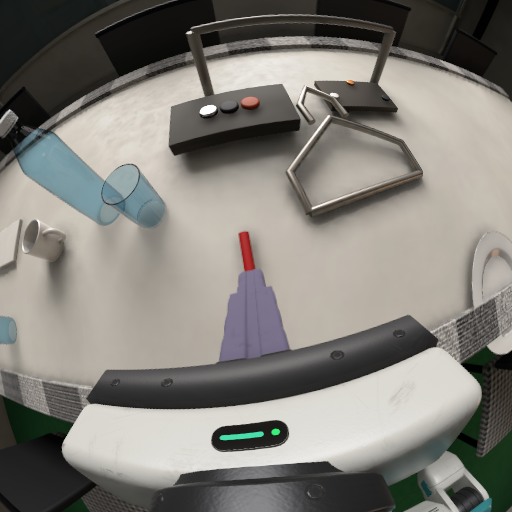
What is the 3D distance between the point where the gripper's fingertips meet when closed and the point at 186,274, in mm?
163

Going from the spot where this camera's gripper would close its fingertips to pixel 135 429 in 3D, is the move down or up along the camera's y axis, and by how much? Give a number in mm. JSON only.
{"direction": "down", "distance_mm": 26}

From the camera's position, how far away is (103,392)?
61mm

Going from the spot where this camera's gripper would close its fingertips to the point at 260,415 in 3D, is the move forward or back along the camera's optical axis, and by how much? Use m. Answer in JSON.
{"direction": "back", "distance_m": 0.158}

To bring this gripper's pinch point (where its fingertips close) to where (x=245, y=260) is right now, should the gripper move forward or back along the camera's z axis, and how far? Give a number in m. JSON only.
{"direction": "forward", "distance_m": 0.111}

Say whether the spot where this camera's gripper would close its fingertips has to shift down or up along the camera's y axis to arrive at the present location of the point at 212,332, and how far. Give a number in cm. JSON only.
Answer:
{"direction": "down", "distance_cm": 8.5}

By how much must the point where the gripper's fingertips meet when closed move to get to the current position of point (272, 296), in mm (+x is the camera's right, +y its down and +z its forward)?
(13, 1, -64)

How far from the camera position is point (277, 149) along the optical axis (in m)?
0.385

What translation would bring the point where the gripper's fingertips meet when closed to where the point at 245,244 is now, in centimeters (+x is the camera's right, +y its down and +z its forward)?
(-1.2, -4.1, 11.7)

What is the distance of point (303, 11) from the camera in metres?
1.342

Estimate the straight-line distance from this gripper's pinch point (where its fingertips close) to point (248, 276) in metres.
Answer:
0.019

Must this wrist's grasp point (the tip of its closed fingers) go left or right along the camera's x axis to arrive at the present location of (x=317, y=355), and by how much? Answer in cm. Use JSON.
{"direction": "right", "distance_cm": 2.3}

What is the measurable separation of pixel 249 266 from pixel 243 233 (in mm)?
50

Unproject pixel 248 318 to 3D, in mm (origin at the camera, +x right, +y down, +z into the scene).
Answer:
(-4, 35, 123)

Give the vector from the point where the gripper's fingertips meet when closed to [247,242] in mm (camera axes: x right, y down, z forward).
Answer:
(-9, -43, 118)

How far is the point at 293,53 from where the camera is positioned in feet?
1.621

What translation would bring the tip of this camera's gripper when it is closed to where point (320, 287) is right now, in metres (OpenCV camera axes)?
(0.095, 0.021, 0.109)

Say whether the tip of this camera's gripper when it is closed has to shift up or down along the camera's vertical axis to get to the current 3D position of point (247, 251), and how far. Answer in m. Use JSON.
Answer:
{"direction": "up", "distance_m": 0.031}
